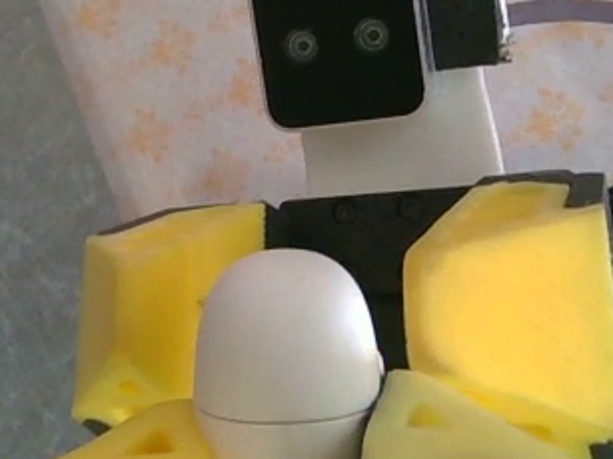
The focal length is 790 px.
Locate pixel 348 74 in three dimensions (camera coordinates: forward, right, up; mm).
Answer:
(187, 10, 37)

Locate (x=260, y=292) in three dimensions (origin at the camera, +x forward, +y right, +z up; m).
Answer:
(0.086, -0.005, -0.007)

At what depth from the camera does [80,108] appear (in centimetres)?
80.7

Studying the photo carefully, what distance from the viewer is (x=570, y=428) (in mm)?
109

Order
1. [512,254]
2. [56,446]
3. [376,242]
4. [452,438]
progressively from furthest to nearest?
1. [56,446]
2. [376,242]
3. [512,254]
4. [452,438]

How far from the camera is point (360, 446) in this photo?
85 mm

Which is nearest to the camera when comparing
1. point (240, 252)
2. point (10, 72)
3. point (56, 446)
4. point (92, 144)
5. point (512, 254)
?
point (512, 254)

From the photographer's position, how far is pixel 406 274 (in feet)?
0.35

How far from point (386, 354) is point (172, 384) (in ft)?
0.22

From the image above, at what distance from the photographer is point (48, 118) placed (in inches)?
27.63

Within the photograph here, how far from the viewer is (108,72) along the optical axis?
0.80 metres

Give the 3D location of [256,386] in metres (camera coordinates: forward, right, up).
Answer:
(0.082, -0.005, -0.016)

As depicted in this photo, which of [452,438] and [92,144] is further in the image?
[92,144]

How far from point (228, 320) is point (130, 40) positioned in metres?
0.76

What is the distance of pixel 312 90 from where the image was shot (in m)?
0.19

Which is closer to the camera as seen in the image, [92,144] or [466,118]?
[466,118]

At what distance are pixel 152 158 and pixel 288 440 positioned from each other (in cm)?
74.6

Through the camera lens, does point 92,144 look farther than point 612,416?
Yes

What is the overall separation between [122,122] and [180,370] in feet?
2.33

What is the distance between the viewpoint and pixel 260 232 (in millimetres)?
172

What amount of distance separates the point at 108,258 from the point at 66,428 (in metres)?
0.50

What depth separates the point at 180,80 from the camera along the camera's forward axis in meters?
0.78

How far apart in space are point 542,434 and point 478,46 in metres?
0.11
